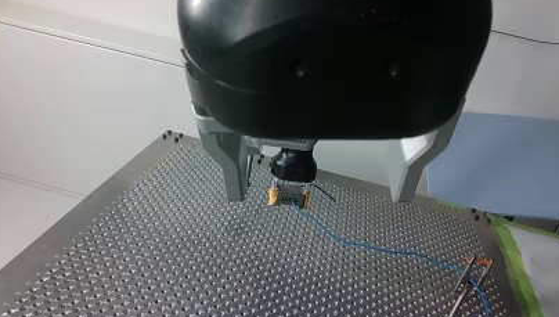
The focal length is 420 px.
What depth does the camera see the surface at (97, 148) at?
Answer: 1699 mm
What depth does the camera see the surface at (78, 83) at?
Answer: 1562 mm
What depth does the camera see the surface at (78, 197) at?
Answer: 1845 mm
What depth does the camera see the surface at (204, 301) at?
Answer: 608 mm
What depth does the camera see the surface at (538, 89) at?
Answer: 1338 mm
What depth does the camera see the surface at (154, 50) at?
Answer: 1456 mm
